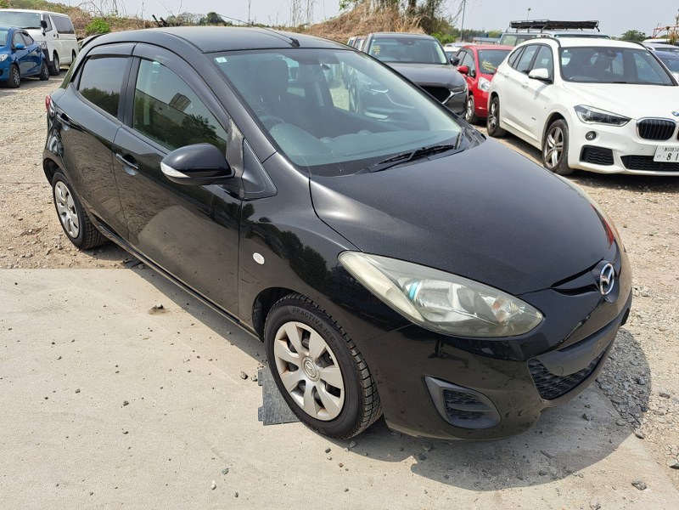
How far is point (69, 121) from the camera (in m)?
2.823
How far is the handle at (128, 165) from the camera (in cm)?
237.9
